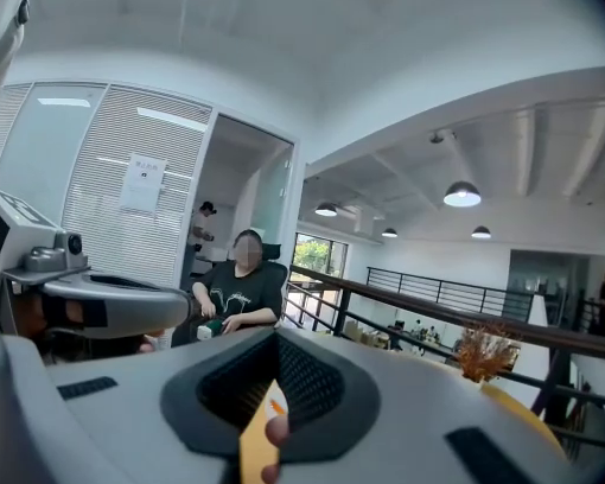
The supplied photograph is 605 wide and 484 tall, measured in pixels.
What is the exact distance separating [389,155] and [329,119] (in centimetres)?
194.1

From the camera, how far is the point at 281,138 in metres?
1.52

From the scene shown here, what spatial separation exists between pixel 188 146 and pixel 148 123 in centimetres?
37.3

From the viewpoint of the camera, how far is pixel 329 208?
11.311 feet

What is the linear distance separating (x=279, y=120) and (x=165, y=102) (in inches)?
39.57

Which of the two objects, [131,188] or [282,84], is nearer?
[131,188]

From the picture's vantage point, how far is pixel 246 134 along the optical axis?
148.4cm

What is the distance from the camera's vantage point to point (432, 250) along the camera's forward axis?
4.22 meters

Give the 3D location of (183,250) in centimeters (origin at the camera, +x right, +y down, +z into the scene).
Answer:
(-89.1, 7.0, 116.5)

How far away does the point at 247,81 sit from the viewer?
1.26 m

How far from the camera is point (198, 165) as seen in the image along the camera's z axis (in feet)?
3.81

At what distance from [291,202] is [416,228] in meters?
4.39

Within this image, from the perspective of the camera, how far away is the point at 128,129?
2.681ft

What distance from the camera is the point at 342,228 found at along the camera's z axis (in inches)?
198.27

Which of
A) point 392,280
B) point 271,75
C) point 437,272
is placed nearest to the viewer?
point 271,75

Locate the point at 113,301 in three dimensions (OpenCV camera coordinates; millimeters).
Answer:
(-101, 34, 63)

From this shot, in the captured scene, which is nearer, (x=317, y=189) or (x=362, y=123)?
(x=362, y=123)

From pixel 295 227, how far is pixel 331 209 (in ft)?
6.38

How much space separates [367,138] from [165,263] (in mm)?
1737

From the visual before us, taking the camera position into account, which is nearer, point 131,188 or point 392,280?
point 131,188

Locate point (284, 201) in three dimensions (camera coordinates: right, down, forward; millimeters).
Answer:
(-164, -376, 1608)

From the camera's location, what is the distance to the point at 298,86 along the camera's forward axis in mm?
1534

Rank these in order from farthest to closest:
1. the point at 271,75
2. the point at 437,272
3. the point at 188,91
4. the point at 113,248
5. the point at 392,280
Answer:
the point at 392,280
the point at 437,272
the point at 271,75
the point at 188,91
the point at 113,248
